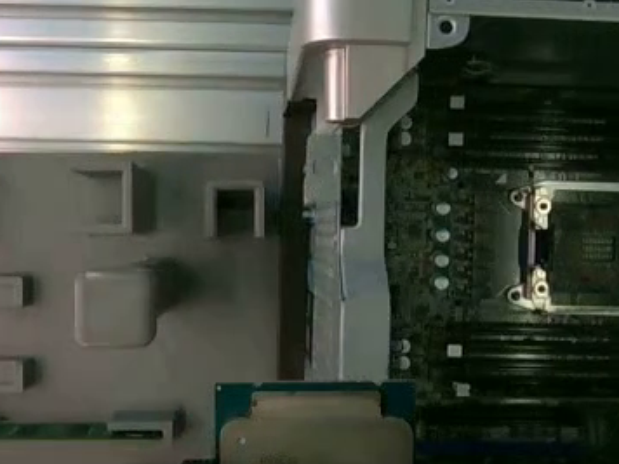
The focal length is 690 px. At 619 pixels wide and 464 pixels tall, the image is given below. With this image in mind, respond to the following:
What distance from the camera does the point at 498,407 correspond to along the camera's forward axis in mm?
397

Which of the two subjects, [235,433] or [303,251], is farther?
[303,251]

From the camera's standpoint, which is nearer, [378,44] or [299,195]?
[378,44]

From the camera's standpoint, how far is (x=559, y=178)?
0.40 meters

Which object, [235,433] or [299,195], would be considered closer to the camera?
[235,433]

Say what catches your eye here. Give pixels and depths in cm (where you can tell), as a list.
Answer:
- green memory stick (42, 431): 38.1 cm
- grey parts holder (68, 320)

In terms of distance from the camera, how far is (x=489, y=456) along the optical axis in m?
0.39

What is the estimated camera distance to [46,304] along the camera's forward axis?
15.22 inches

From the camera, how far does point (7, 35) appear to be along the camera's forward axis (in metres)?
0.39

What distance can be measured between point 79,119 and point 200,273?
0.12m

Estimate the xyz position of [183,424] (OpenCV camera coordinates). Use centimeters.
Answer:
(-7.3, 11.1, 39.4)

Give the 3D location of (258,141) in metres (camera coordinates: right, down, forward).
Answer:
(-0.030, -0.053, 0.403)

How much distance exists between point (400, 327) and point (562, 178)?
0.412ft

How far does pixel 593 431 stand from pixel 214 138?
0.908 feet

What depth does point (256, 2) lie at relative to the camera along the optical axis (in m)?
0.40

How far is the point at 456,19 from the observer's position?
0.24 m

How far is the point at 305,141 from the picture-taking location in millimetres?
386

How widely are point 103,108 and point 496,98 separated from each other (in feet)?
0.74
